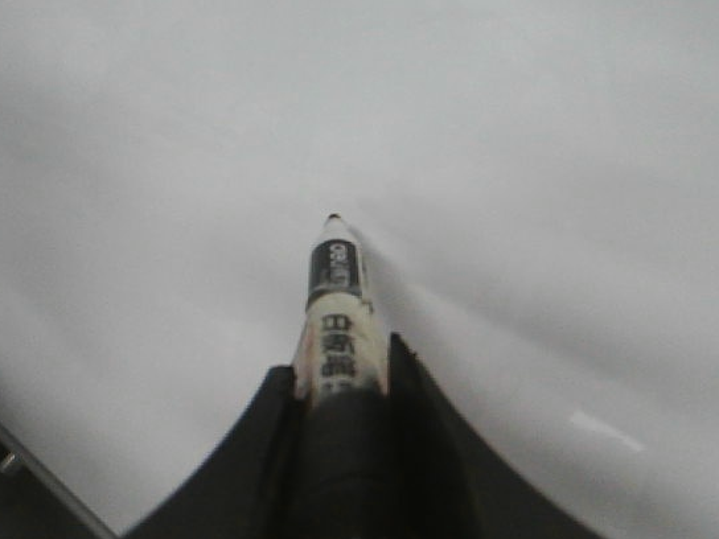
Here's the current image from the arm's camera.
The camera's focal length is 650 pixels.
the point at x=184, y=279 z distance from camera - 287 millimetres
the marker near x=337, y=303 depth (from camera) - 140 millimetres
sensor-to-point at x=105, y=218 distance - 306 millimetres
the point at x=167, y=501 depth (from camera) - 75 millimetres
